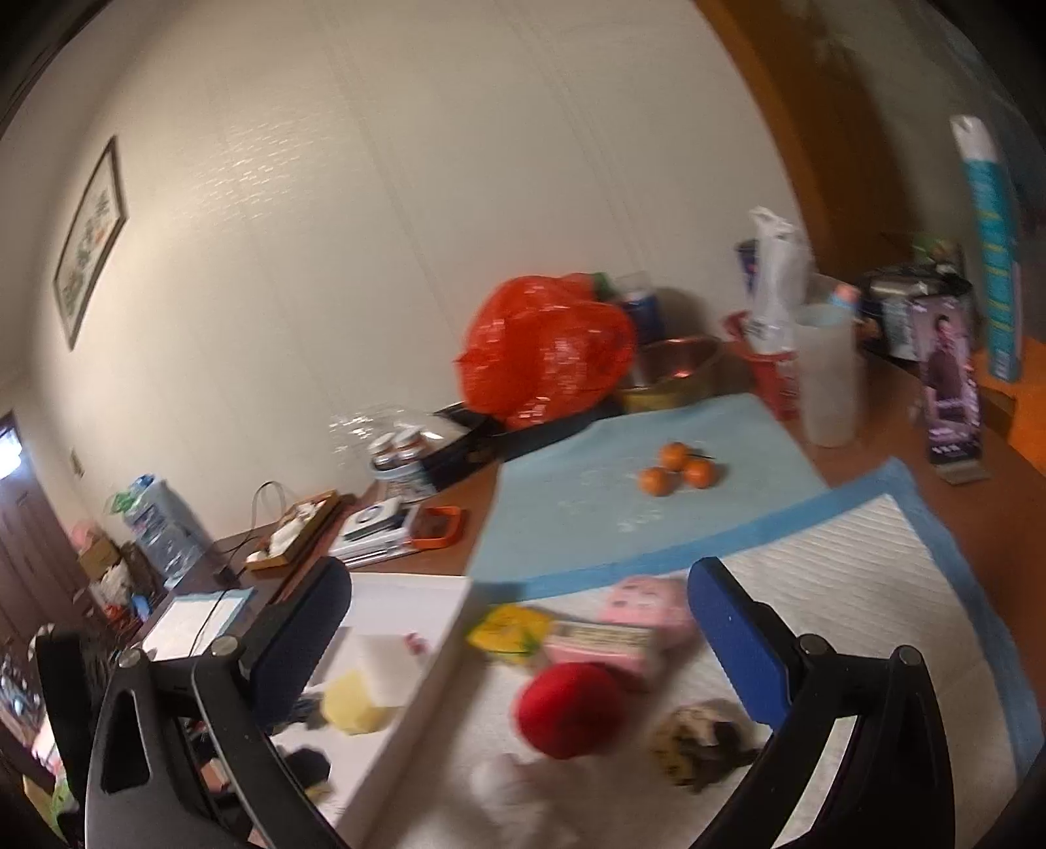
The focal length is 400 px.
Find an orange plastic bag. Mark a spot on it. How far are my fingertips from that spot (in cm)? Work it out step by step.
Where the fingertips would meet: pixel (523, 552), depth: about 12.9 cm
Orange plastic bag: pixel (546, 352), depth: about 57.4 cm
Forward = object depth - fingertip depth = 57.4 - 12.9 = 44.5 cm
Right of the fingertips: about 3.8 cm
Down from the fingertips: about -16.5 cm
Distance = sqrt(forward^2 + right^2 + down^2) = sqrt(44.5^2 + 3.8^2 + (-16.5)^2) = 47.6 cm
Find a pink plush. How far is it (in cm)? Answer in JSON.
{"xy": [648, 603], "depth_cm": 25.6}
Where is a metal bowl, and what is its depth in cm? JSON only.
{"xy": [688, 379], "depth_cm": 49.9}
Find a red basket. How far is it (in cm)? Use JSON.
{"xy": [771, 369], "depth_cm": 39.8}
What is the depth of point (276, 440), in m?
1.02
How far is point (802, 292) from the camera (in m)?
0.39
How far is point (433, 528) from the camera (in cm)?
54.2
